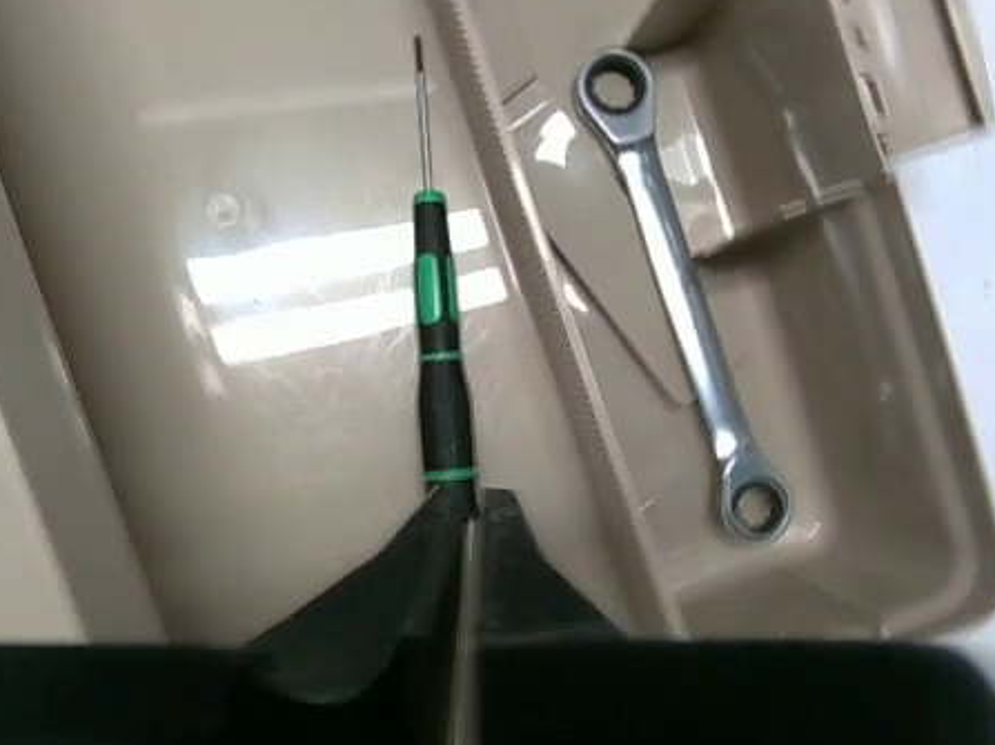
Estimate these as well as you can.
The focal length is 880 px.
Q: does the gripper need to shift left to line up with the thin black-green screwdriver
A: yes
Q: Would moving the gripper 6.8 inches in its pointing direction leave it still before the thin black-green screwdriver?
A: no
